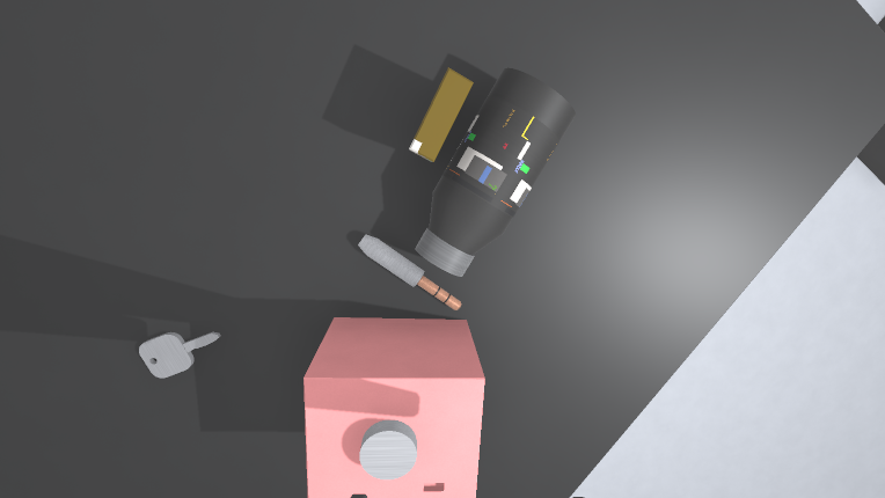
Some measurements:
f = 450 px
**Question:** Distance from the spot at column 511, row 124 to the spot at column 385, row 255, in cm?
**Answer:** 10

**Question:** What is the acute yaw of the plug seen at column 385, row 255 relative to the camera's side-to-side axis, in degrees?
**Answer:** 37

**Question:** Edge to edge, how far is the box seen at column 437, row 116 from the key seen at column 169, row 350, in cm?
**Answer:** 15

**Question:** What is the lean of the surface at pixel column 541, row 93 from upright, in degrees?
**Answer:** 83

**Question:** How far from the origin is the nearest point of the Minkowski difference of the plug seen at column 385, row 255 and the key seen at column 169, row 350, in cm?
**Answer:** 10

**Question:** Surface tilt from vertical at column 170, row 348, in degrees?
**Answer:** 90

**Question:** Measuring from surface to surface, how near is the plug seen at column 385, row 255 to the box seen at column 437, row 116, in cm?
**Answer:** 5

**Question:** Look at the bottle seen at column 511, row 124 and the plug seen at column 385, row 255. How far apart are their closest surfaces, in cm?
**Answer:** 1

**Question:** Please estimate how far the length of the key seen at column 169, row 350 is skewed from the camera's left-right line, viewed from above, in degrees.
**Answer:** 21

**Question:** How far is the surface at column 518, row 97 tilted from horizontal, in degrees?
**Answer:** 29

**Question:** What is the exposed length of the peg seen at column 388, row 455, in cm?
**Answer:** 1

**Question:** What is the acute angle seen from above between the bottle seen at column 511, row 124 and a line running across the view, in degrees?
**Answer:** 60

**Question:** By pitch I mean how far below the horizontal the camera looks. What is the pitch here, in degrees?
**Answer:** 78

